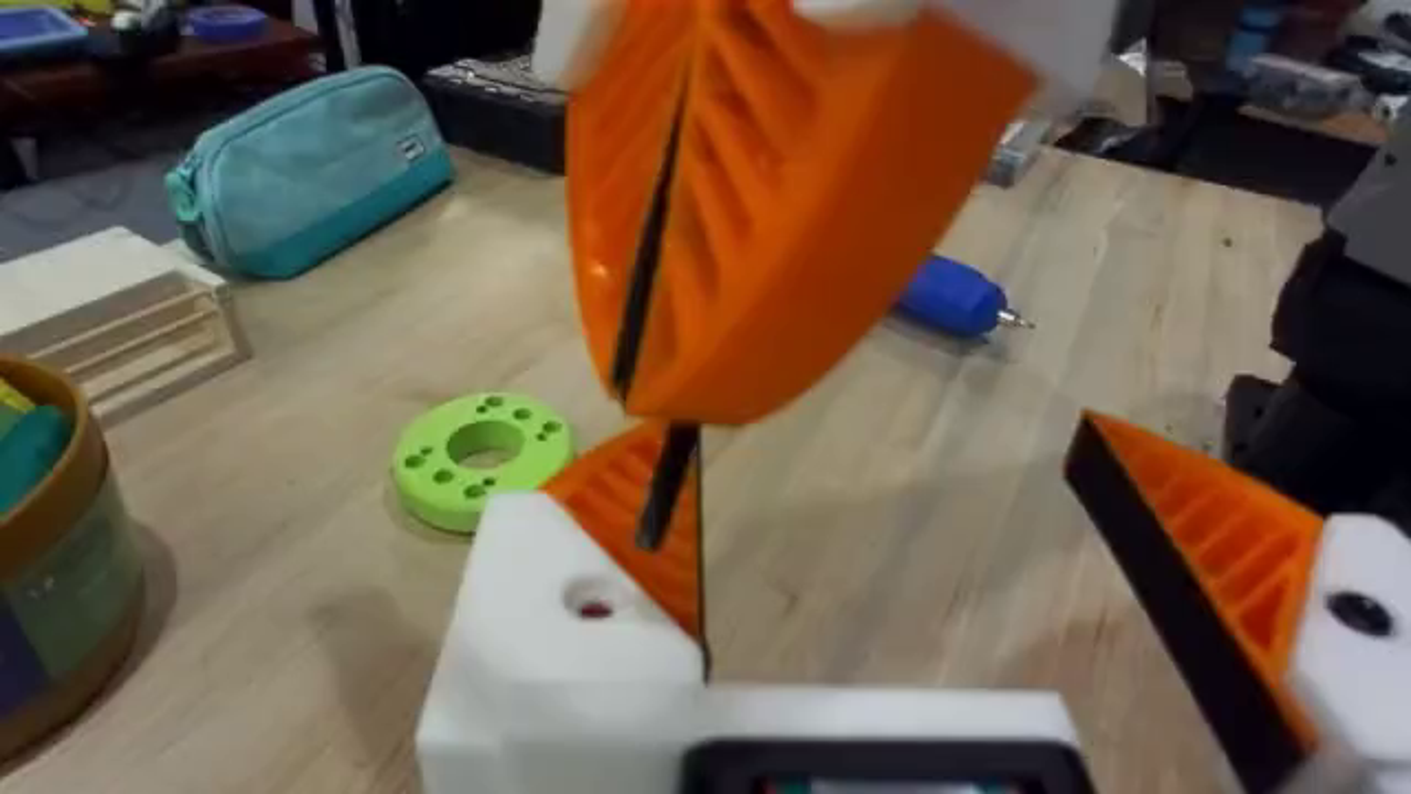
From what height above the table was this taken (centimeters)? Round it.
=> About 29cm
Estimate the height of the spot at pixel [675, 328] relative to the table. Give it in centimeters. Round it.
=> About 24cm
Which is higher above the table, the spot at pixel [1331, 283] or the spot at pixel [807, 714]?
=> The spot at pixel [807, 714]
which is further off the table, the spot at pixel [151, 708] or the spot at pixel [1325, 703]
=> The spot at pixel [1325, 703]
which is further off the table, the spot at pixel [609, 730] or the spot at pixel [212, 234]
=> The spot at pixel [609, 730]
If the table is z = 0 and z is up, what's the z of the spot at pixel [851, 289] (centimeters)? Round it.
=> About 25cm
